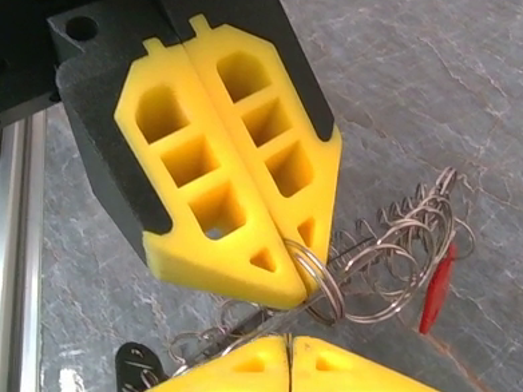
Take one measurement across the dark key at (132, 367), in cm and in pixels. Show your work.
Actual size ≈ 1.9 cm
Edges: (117, 376), (156, 356)
Size in the image = √((156 − 117)² + (376 − 356)²) = 44 px
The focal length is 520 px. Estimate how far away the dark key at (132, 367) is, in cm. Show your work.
Distance from the camera = focal length × actual size / size in the image = 520 × 1.9 / 44 = 22.5 cm
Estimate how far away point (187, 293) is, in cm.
26.3
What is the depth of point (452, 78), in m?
0.374
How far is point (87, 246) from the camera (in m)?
0.284
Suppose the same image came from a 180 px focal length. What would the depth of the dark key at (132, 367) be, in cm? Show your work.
Distance from the camera = focal length × actual size / size in the image = 180 × 1.9 / 44 = 7.8 cm
